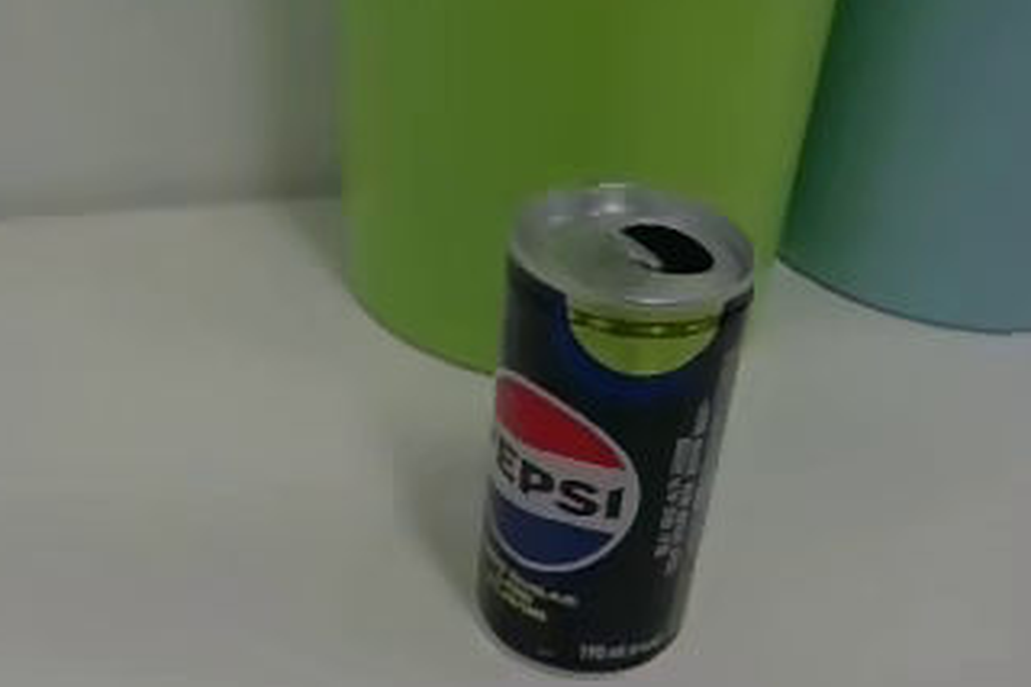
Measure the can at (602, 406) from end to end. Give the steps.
True span ≈ 11.2 cm
Edges: (551, 667), (646, 189)
Span in the image = sqrt((646 - 551)^2 + (667 - 189)^2) = 487 px
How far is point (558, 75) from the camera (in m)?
0.34
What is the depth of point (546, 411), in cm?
26.3
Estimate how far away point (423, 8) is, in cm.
35.0
